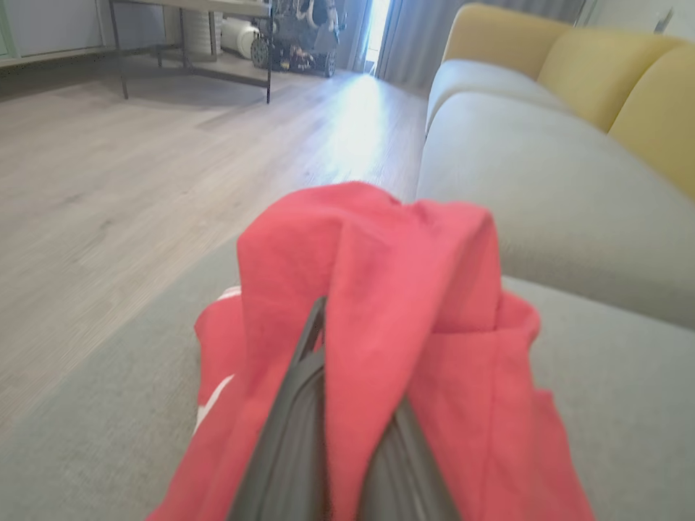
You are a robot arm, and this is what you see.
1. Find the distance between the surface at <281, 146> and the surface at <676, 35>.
~181 centimeters
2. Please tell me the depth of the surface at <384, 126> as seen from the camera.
208 centimeters, roughly.
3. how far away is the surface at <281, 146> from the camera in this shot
153 centimeters or so.
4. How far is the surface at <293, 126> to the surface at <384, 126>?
57 centimeters or so.
